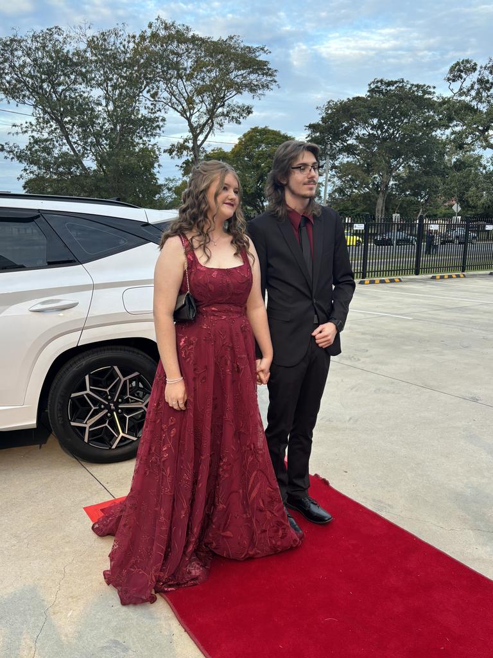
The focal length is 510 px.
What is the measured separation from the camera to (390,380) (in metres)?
5.38

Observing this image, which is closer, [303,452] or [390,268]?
[303,452]

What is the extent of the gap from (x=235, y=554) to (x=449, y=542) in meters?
1.12

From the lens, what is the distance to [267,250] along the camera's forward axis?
2551 mm

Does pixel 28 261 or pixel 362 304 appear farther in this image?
pixel 362 304

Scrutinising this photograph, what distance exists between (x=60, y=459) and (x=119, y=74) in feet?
96.0

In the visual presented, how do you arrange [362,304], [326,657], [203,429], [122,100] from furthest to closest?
[122,100] → [362,304] → [203,429] → [326,657]

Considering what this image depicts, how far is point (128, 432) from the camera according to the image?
3.42m

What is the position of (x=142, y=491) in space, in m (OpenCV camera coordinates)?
(-0.47, 0.73, 2.32)

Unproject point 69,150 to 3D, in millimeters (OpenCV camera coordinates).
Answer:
(-9848, -9919, 28625)

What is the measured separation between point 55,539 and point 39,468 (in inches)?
33.8

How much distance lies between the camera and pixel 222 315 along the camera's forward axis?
228 centimetres

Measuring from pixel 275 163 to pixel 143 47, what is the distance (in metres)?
29.8

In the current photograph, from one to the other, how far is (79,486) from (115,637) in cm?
130

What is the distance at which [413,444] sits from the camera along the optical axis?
3.81m

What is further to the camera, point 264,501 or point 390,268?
point 390,268

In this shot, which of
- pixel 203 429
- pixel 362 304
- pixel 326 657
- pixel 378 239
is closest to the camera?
pixel 326 657

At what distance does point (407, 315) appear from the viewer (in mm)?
9508

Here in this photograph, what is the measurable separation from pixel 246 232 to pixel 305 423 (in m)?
1.07

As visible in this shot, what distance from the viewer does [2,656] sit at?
6.19ft

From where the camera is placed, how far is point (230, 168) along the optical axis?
224cm

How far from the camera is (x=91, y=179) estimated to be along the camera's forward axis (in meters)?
28.4

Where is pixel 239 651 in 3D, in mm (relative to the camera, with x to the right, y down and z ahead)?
(-27, 1190, 1900)
